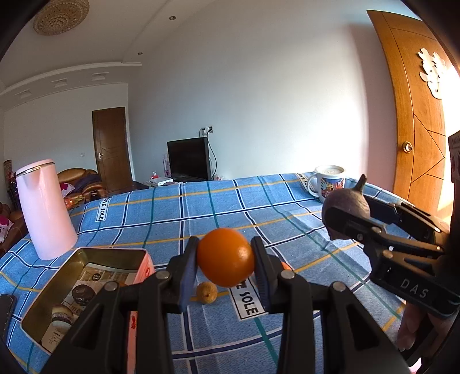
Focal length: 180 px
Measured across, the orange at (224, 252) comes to 3.3 cm.
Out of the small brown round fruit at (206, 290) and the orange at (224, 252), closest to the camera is the orange.
